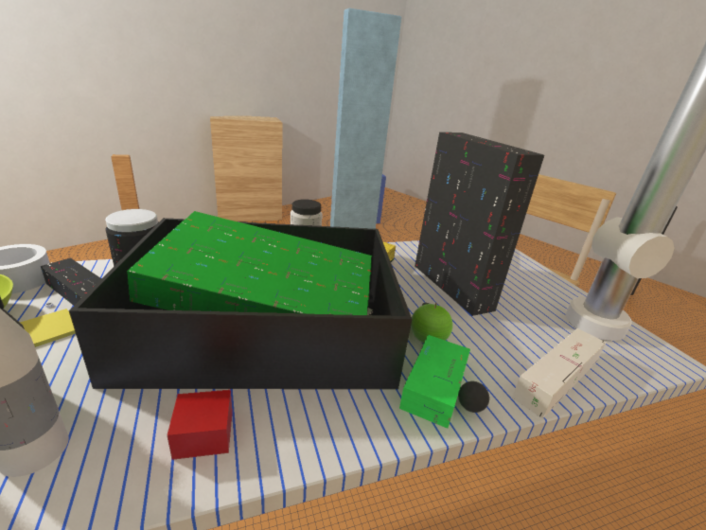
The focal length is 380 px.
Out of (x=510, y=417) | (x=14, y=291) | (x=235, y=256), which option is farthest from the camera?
(x=14, y=291)

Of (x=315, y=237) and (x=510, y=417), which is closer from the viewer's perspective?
(x=510, y=417)

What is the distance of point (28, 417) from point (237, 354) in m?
0.203

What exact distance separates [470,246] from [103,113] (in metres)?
2.559

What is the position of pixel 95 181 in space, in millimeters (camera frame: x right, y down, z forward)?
(-1659, -539, 2433)

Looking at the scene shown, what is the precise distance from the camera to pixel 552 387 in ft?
1.634

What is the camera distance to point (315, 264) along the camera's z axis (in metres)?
0.606

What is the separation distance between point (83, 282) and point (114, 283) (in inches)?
6.57

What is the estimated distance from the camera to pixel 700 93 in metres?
0.522

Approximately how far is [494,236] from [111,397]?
605 millimetres

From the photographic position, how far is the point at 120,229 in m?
0.645

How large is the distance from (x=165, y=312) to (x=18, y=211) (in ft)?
8.287

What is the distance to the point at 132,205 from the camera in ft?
5.897

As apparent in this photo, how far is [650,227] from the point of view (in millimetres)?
598

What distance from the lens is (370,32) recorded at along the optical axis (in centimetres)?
180.2

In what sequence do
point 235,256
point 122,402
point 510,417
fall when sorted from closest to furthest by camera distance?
point 122,402 < point 510,417 < point 235,256

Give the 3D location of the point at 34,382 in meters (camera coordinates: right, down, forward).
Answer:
(-0.302, 0.112, 0.358)

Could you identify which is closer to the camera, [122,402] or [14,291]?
[122,402]

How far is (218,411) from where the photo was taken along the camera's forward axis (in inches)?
16.59

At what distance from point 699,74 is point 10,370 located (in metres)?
0.879

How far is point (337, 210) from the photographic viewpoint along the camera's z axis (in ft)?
7.130

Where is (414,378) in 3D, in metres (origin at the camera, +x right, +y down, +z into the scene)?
(0.081, 0.148, 0.494)

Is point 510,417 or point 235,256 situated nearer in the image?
point 510,417
